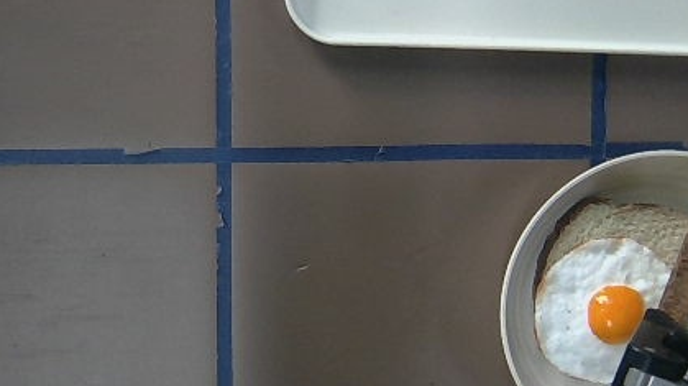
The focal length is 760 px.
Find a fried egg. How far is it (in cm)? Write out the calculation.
Location: (601, 299)
Edge pixels: (555, 363), (631, 240)
Size in the image = √((631 − 555)² + (363 − 240)²) = 145 px
True size ≈ 9.0 cm
Distance = focal length × true size / size in the image = 760 × 9.0 / 145 = 47.2 cm
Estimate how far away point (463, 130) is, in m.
0.494
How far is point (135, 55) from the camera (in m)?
0.492
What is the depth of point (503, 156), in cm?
49.5
